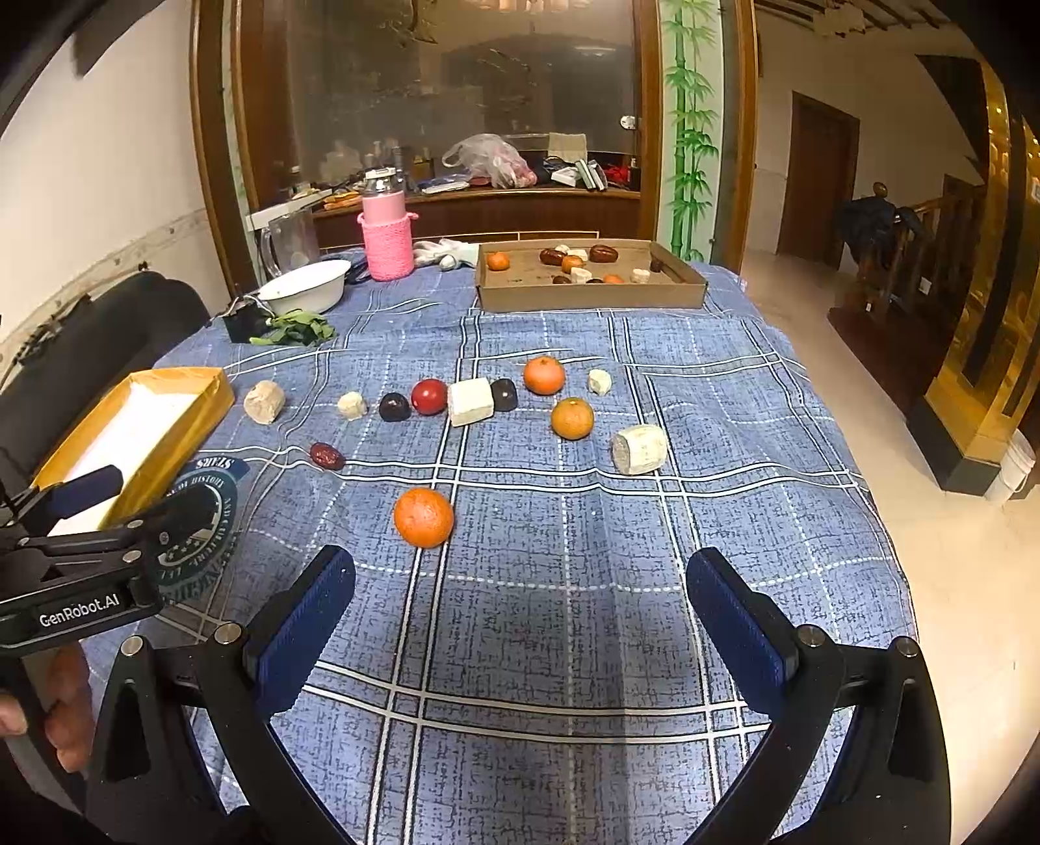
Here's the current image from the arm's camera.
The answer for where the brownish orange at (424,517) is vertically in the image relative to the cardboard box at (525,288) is down.
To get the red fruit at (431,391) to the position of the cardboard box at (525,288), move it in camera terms 7.9 centimetres right, 13.7 centimetres up and 13.6 centimetres forward.
